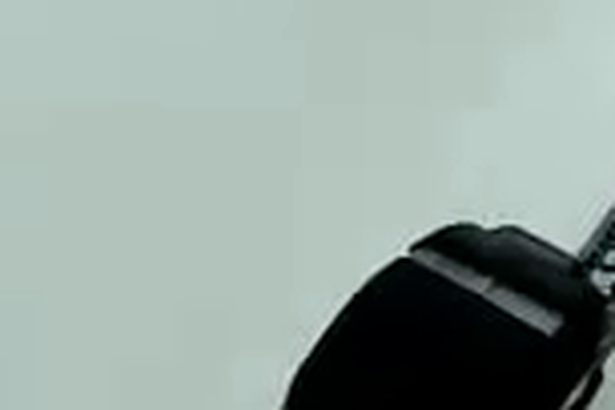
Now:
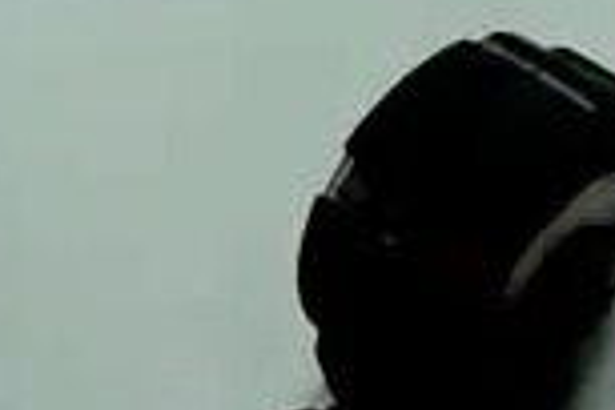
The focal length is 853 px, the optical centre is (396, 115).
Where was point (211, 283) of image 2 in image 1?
out of view
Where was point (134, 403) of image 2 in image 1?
out of view
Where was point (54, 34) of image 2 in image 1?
out of view
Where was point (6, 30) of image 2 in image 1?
out of view
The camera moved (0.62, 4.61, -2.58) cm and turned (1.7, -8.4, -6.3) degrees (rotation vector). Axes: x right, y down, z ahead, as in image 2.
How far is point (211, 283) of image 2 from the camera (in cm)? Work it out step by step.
Same point in image 1: out of view, so can't triangulate
Depth by eye ≈ 23.3 cm
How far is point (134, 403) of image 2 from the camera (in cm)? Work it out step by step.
Same point in image 1: out of view, so can't triangulate
Depth by eye ≈ 20.1 cm
